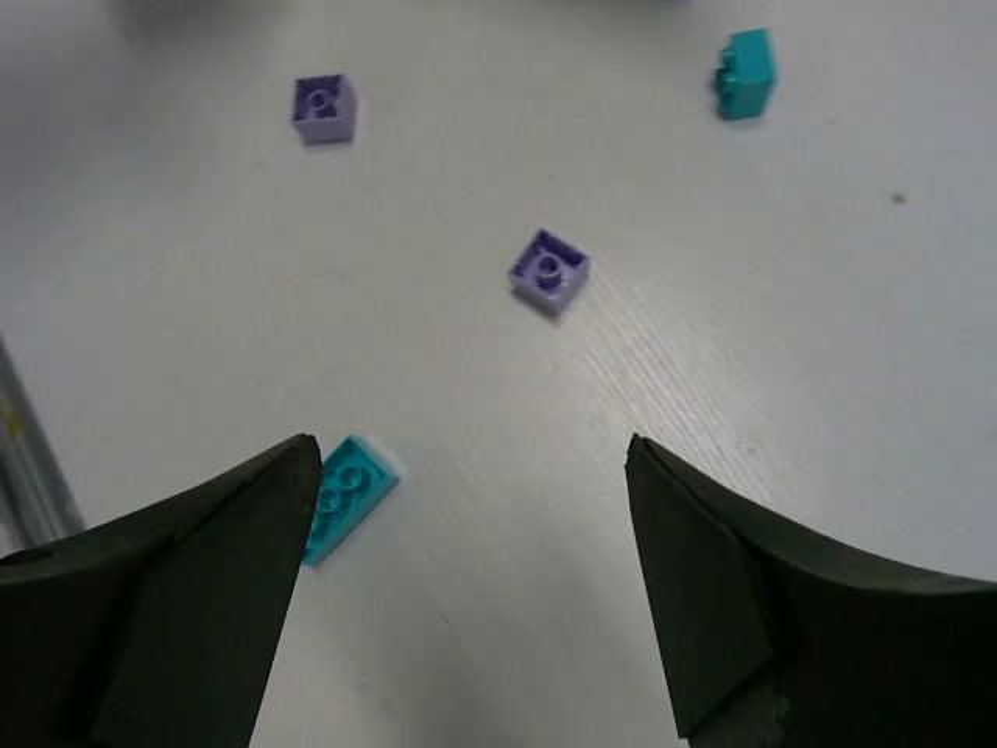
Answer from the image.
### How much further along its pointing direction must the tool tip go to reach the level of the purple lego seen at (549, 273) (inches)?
7.0 inches in the pointing direction.

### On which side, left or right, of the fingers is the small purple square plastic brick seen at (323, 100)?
Left!

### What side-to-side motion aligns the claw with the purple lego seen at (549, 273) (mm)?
Just about 33 millimetres right.

